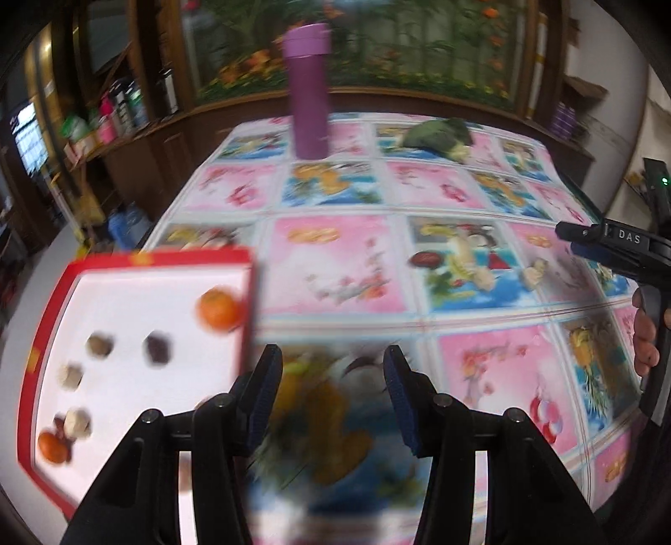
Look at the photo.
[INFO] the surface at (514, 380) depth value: 0.156 meters
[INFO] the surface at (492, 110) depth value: 0.905 meters
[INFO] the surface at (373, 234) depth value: 0.260 meters
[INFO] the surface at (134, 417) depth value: 0.132 meters
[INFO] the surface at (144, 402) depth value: 0.141 meters
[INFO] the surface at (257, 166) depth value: 0.371 meters
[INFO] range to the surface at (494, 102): 0.909 meters
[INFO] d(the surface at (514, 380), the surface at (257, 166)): 0.429 meters
